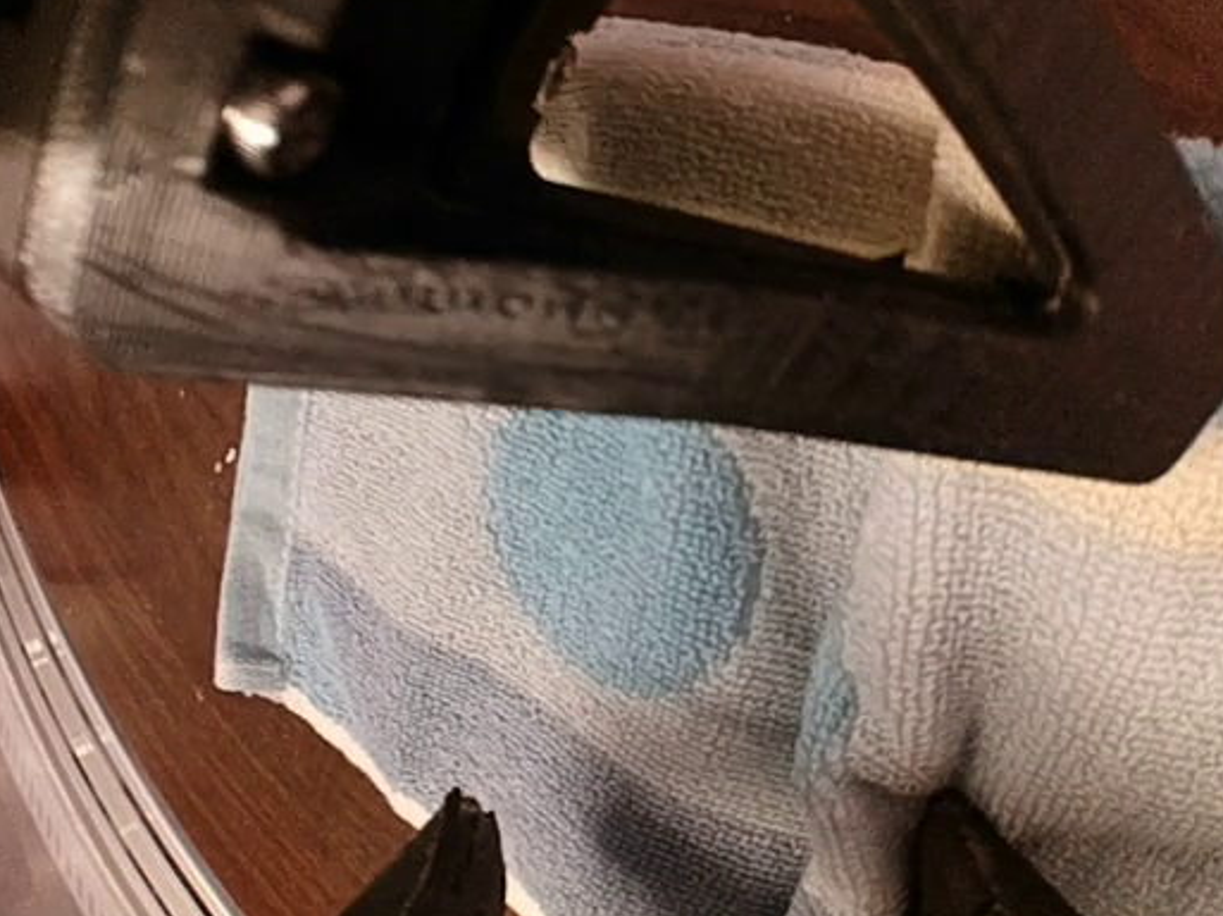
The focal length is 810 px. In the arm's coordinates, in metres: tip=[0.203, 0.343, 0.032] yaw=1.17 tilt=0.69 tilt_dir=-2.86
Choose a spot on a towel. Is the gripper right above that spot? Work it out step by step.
Towel: at (704, 650)
Going straight down, the gripper lands at: (719, 826)
Gap right in the picture ≈ 0.000 m
Gap up in the picture ≈ 0.025 m
Picture right, in the arm's axes = (cos(yaw), sin(yaw)) = (cos(1.17), sin(1.17)) = (0.390, 0.921)
Picture up, in the arm's axes = (-sin(yaw), cos(yaw)) = (-0.921, 0.390)
Move = gap right * picture right + gap up * picture up = 0.000 * (0.390, 0.921) + 0.025 * (-0.921, 0.390) = (-0.023, 0.010) m
Goal = tip + move = (0.203, 0.343) + (-0.023, 0.010) = (0.180, 0.353) m
Length of the move = sqrt((-0.023)^2 + 0.010^2) = 0.025 m
Lined up (within 0.02 m)? 0.025 >= 0.02, so no
